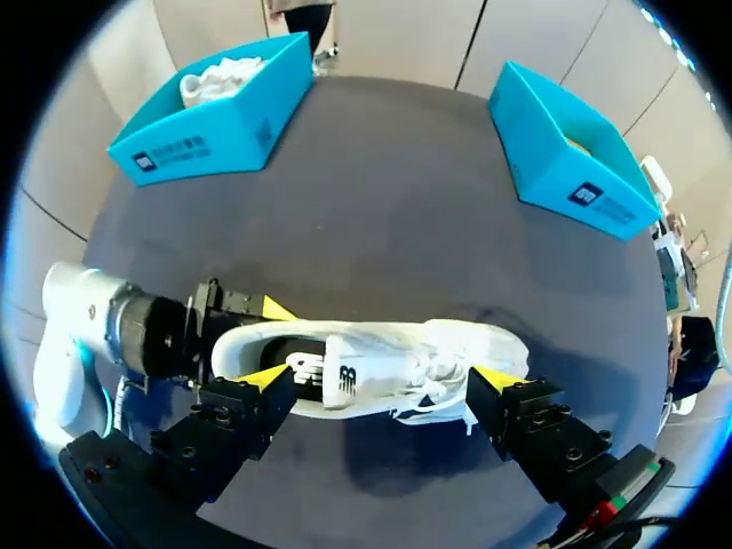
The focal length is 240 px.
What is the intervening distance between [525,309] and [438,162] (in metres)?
0.250

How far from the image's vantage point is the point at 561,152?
21.5 cm

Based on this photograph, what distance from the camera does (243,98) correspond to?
0.193 m

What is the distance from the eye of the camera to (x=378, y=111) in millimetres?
365

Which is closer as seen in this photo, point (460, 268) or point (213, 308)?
point (213, 308)

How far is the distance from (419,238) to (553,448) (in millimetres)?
272

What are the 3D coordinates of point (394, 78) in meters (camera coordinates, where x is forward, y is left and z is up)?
(0.414, -0.028, 0.474)

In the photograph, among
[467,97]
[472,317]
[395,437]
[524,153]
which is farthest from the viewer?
[467,97]

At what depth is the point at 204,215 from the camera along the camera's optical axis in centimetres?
28.1

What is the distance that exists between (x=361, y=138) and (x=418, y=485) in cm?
49.4

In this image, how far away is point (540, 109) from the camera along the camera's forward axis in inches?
9.10

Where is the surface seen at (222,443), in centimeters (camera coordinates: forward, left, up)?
(4.8, 4.8, -4.8)

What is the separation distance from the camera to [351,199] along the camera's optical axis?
30.3 centimetres

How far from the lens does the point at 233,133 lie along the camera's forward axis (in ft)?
0.754

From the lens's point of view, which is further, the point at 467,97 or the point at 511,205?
the point at 467,97

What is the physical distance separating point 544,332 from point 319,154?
417 mm

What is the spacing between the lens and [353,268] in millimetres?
277

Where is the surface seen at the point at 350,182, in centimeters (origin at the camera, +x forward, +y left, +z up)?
(31.1, 4.3, 13.6)

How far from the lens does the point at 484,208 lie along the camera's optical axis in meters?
0.318

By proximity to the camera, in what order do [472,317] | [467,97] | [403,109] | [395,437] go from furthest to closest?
[467,97] > [403,109] > [472,317] > [395,437]

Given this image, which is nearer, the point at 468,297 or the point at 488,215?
the point at 468,297

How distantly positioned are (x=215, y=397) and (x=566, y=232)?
48.2 centimetres

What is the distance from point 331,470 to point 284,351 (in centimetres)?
15.2
